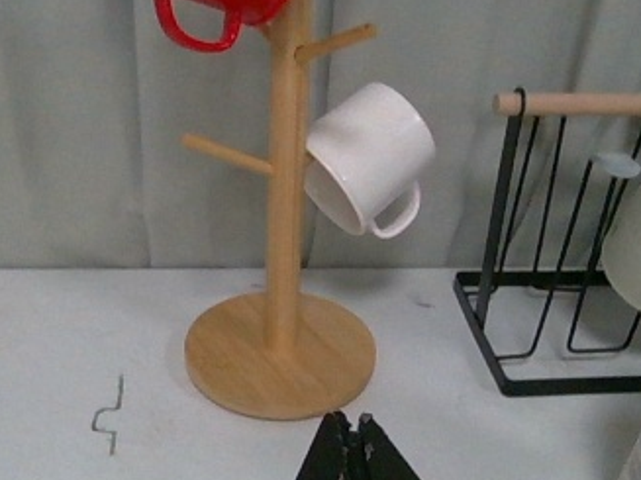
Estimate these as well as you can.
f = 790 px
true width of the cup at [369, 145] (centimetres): 8.2
